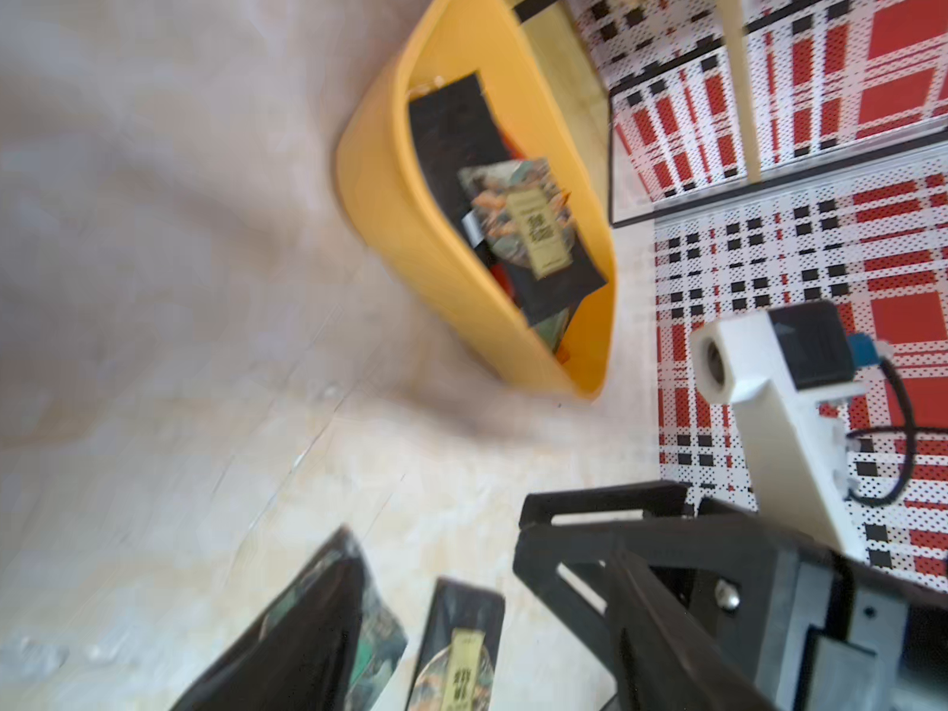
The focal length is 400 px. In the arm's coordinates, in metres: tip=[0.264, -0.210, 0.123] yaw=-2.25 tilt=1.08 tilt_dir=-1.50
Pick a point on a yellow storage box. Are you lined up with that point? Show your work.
Yellow storage box: pixel (466, 38)
Going straight down, the gripper lands at: (245, 513)
Error right in the picture: about 0.082 m
Error up in the picture: about 0.253 m
Picture right, in the arm's axes = (cos(yaw), sin(yaw)) = (cos(-2.25), sin(-2.25)) = (-0.628, -0.778)
Picture up, in the arm's axes = (-sin(yaw), cos(yaw)) = (0.778, -0.628)
Move = error right * picture right + error up * picture up = 0.082 * (-0.628, -0.778) + 0.253 * (0.778, -0.628) = (0.145, -0.223) m
New position = tip + move = (0.264, -0.210) + (0.145, -0.223) = (0.409, -0.433) m
Length of the move = sqrt(0.145^2 + (-0.223)^2) = 0.266 m
Lined up (within 0.02 m)? 0.266 >= 0.02, so no
